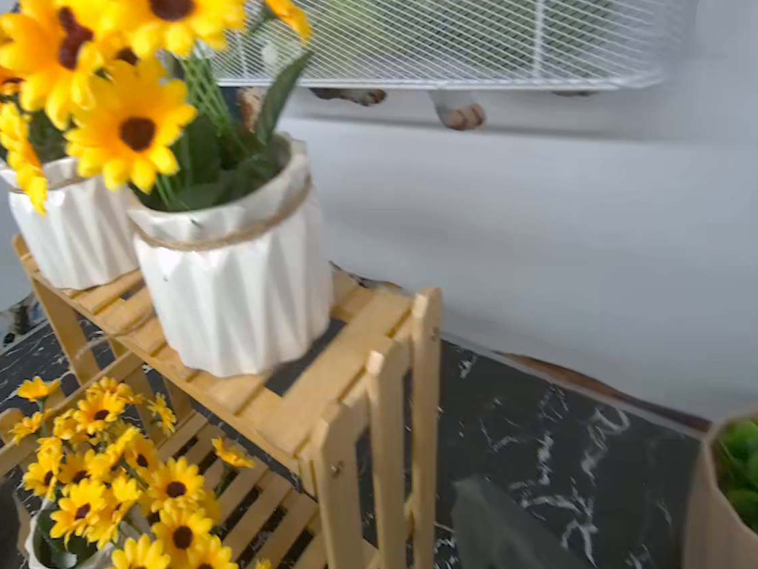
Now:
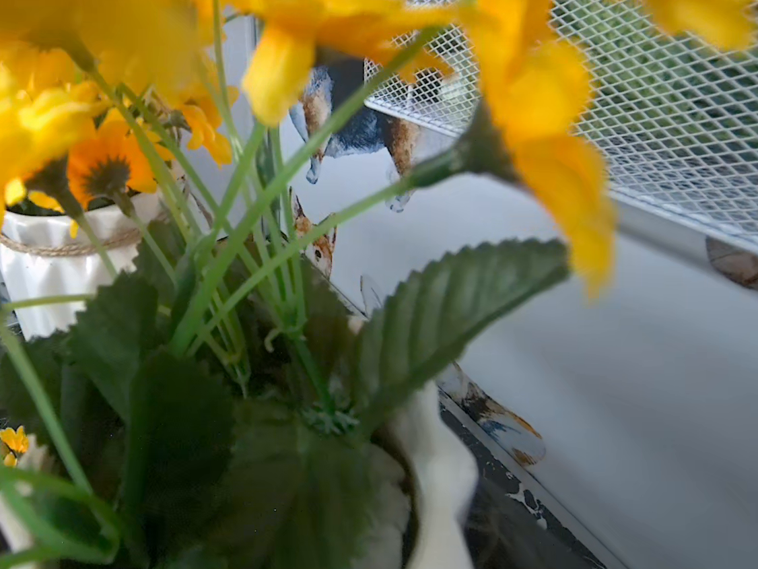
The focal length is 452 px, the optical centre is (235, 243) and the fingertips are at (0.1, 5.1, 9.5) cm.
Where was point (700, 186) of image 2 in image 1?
[408, 66]
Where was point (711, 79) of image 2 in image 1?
[388, 10]
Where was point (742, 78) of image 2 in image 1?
[401, 7]
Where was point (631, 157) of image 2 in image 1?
[374, 63]
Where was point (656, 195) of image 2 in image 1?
[394, 78]
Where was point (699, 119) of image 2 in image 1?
[393, 32]
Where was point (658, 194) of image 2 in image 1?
[395, 77]
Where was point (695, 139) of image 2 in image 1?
[396, 42]
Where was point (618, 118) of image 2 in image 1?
[359, 43]
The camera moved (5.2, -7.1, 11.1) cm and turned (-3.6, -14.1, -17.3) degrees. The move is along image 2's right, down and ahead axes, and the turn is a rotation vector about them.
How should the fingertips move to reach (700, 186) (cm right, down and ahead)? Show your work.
Same point in image 1: (408, 66)
Lens distortion: small, but non-square pixels can throw off triangulation
Depth ≈ 19.9 cm
Right of the camera = (x - centre x) · depth / focal length = (700 - 235) · 19.9 / 452 = 20.5 cm
Down from the camera = (y - centre y) · depth / focal length = (186 - 243) · 19.9 / 452 = -2.5 cm
From the fingertips = (right, down, depth) - fingertips = (20.5, -2.5, 19.9) - (0.1, 5.1, 9.5) = (20.4, -7.6, 10.4) cm
Would closing now pinch that exact spot? no
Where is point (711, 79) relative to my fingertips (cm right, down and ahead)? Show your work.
Same point in image 1: (388, 10)
Lens distortion: small, but non-square pixels can throw off triangulation
Depth ≈ 18.3 cm
Right of the camera ≈ 19.3 cm
Down from the camera ≈ -6.2 cm
From the fingertips = (right, down, depth) - fingertips = (19.3, -6.2, 18.3) - (0.1, 5.1, 9.5) = (19.2, -11.3, 8.8) cm
Would closing now pinch that exact spot? no
